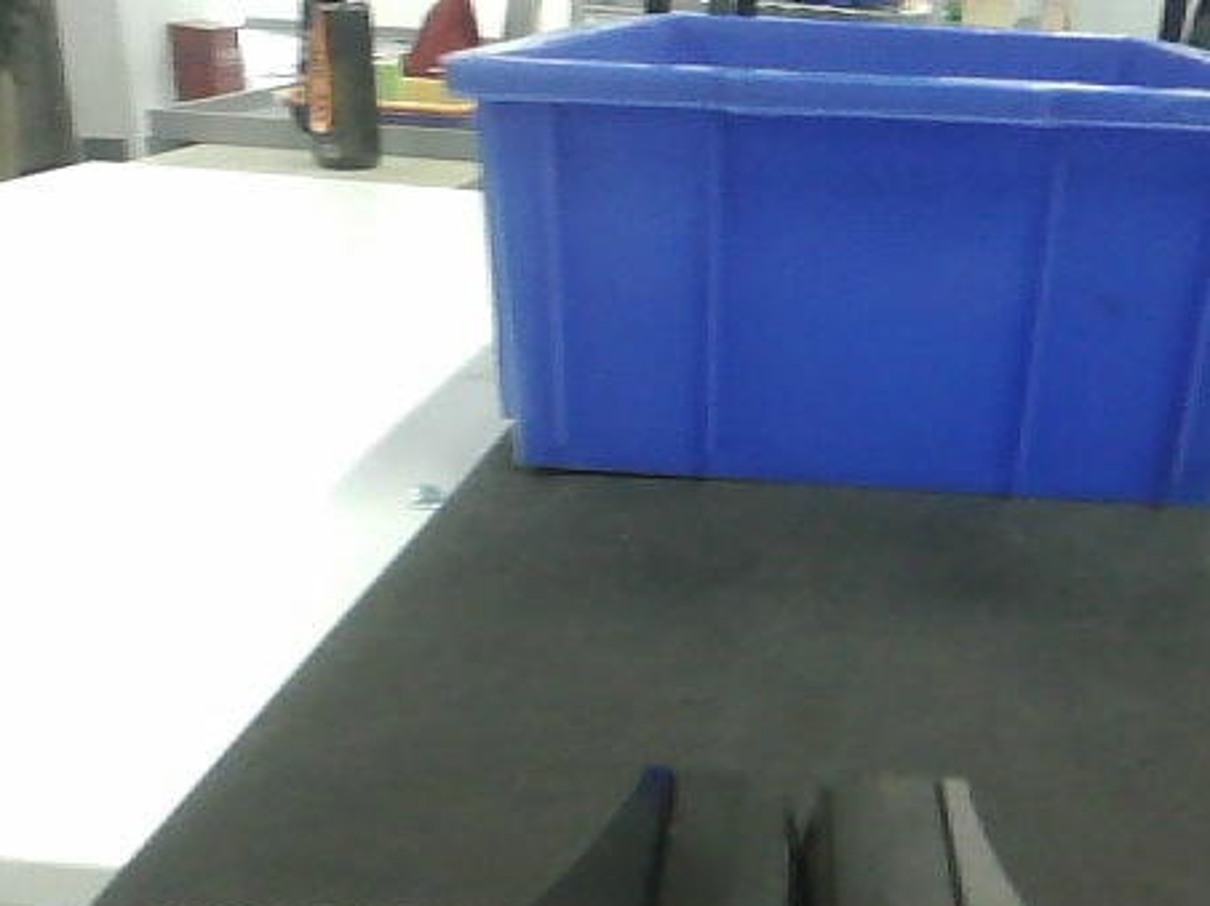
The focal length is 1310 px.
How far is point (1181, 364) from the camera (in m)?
0.537
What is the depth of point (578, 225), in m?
0.524
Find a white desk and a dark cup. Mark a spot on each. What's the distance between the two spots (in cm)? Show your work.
White desk: at (161, 455), depth ≈ 64.1 cm
Dark cup: at (345, 57), depth ≈ 119.7 cm
Gap across the image ≈ 42.2 cm
Depth gap = 119.7 − 64.1 = 55.6 cm
Distance = √(gap across the image² + depth gap²) = √(42.2² + 55.6²) = 69.8 cm
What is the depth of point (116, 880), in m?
0.323
